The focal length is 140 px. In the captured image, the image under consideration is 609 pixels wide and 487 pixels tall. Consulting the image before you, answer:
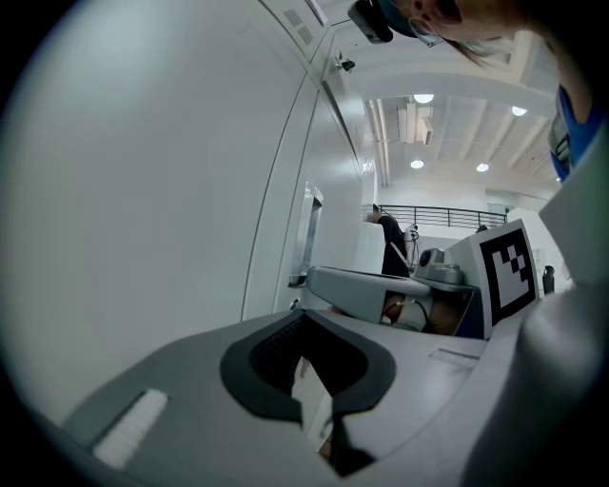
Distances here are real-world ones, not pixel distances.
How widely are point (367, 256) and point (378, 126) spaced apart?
15.246ft

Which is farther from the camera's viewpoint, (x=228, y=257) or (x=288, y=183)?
(x=288, y=183)

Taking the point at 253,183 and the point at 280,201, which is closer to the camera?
the point at 253,183

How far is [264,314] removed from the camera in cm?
10.6

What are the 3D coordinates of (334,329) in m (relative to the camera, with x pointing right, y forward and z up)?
(0.017, 0.074, -0.051)

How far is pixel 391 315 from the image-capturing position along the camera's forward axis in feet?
0.306

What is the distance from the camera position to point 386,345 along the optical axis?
5.4cm

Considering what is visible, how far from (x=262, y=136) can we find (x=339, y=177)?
0.157 m

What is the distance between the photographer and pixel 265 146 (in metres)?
0.091

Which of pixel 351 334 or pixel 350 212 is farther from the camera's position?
pixel 350 212

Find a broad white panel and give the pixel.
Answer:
[143, 191]

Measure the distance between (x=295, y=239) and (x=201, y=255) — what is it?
8.3cm

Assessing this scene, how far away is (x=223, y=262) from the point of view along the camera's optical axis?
0.249 ft

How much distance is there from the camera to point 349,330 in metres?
0.072

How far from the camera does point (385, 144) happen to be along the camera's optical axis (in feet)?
12.039

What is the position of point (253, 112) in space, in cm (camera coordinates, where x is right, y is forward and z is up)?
(-3.6, 7.6, 8.9)

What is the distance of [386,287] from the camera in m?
0.096

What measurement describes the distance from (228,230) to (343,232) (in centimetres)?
19.4
